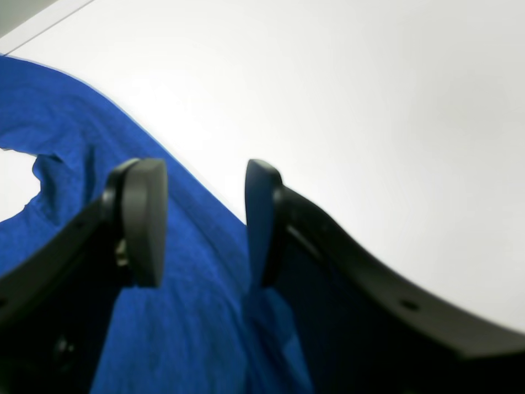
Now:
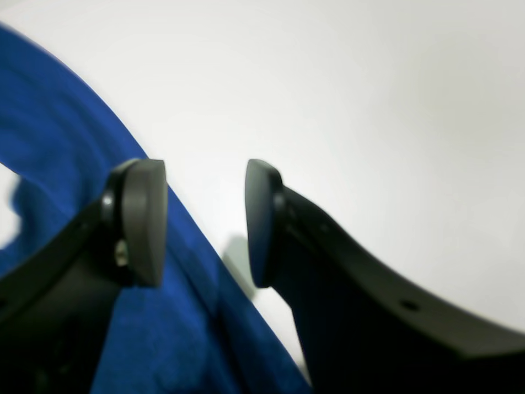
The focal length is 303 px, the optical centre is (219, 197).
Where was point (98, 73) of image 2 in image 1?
[94, 73]
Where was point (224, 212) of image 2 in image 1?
[191, 143]
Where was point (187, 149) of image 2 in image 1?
[162, 108]
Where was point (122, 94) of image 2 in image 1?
[112, 83]
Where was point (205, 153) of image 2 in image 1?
[175, 107]
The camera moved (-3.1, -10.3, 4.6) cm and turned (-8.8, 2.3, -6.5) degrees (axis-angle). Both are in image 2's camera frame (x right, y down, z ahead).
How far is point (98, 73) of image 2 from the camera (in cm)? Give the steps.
In image 1: (94, 73)
Lens distortion: small
Without the rotation = (94, 73) rotated by (8.8, -2.3, 6.5) degrees = (87, -4)
Shift in y = -4 - 73 = -77 px
Pixels from centre = -4 - 197 = -201 px
Depth = (focal length * move down - pixels from centre * move ahead) / shift = (303 * (-10.3) - (-201) * 4.6) / (-77) = (-3120.9 - (-924.6)) / (-77) = -2196.3 / (-77) = 28.5 cm
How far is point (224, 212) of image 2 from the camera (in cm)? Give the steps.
In image 1: (191, 143)
Lens distortion: small
Without the rotation = (191, 143) rotated by (8.8, -2.3, 6.5) degrees = (187, 89)
Shift in y = 89 - 212 = -123 px
Pixels from centre = 89 - 197 = -108 px
Depth = (focal length * move down - pixels from centre * move ahead) / shift = (303 * (-10.3) - (-108) * 4.6) / (-123) = (-3120.9 - (-496.8)) / (-123) = -2624.1 / (-123) = 21.3 cm
